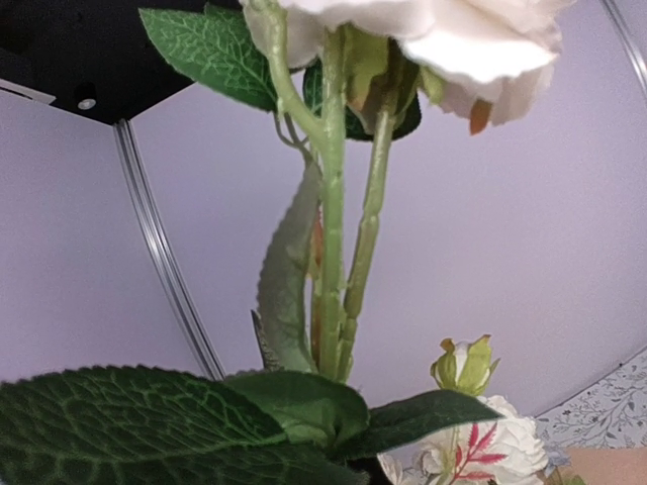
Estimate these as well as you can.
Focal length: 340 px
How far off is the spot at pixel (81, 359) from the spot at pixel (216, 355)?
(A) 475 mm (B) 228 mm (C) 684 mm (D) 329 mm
(D) 329 mm
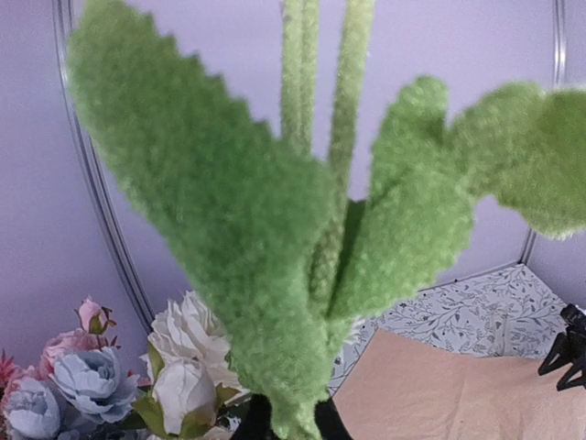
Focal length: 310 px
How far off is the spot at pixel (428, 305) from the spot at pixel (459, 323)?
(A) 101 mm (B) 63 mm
(A) 101 mm
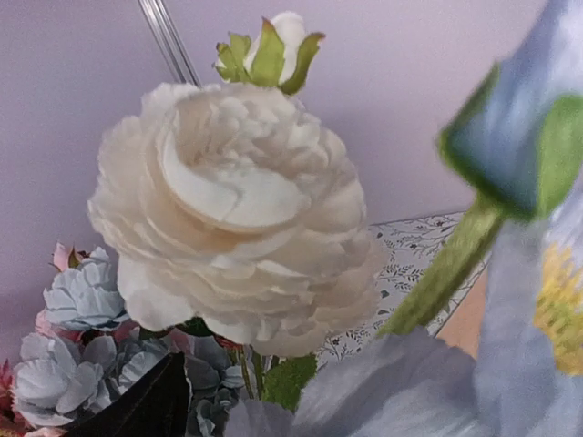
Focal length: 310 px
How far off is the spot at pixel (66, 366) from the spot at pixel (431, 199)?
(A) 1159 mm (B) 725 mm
(B) 725 mm
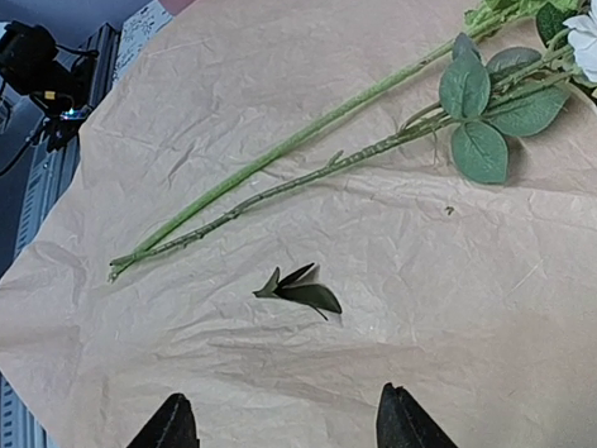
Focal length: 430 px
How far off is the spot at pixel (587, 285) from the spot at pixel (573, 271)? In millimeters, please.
11 mm.
